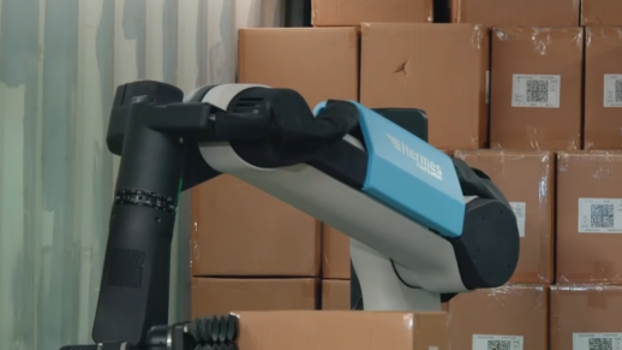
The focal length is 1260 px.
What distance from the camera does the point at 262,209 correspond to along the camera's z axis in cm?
464

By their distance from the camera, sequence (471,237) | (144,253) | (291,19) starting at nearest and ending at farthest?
(144,253) < (471,237) < (291,19)

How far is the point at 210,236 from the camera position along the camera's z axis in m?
4.67

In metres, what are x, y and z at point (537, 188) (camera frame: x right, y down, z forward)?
(0.79, 0.05, 4.36)

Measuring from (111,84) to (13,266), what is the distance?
751 mm

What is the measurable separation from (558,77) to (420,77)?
51 cm

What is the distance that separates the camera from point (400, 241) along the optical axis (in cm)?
267

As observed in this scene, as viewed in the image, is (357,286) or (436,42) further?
(436,42)

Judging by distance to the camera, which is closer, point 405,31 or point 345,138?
point 345,138

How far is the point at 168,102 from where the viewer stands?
7.69 ft

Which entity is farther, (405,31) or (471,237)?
(405,31)

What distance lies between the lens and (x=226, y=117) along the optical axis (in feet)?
7.41

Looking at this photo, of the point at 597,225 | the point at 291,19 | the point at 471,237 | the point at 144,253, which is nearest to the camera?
the point at 144,253

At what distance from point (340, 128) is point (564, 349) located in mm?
2222

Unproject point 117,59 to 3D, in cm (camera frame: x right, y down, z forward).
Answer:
(-67, -40, 446)

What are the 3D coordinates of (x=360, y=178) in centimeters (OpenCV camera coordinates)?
(10, 1, 245)

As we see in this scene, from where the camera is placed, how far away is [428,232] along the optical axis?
8.86ft

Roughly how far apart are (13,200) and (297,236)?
3.58 ft

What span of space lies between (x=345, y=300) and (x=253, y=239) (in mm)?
401

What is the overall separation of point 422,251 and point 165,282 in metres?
0.71

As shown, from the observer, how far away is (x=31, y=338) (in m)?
4.02

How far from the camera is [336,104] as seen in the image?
2.43 meters

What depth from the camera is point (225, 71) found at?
16.2 feet
